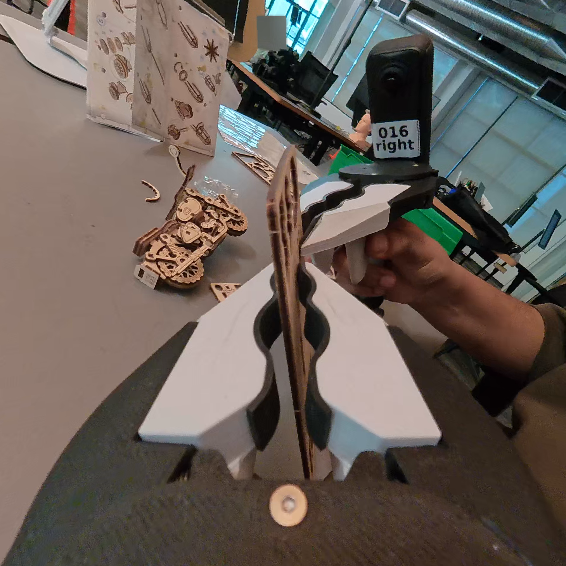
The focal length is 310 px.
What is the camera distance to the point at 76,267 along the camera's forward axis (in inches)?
7.97

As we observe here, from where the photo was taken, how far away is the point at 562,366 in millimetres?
277

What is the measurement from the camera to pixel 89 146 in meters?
0.32

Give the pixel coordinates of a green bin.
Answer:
[433, 227]

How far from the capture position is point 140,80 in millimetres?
352

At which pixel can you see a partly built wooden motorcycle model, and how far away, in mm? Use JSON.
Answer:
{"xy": [187, 239], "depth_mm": 237}

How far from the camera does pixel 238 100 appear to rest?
2.61 metres

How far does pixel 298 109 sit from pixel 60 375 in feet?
8.48

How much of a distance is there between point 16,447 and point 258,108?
15.281ft

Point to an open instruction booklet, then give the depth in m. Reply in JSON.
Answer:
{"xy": [155, 61], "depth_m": 0.374}

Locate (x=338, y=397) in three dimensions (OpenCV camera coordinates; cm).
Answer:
(1.3, 2.7, 7.1)

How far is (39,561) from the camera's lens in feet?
0.15

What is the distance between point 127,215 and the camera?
270mm

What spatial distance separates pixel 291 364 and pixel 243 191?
1.230ft

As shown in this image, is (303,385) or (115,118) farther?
(115,118)

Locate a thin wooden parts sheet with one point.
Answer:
(284, 202)

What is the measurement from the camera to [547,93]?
489.7cm

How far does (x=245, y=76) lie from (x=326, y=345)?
2.88 meters

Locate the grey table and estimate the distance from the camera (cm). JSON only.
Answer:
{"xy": [2, 202], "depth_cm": 20.9}

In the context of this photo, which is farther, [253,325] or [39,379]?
[39,379]

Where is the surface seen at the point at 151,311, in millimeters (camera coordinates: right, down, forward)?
(-85, 19, 207)
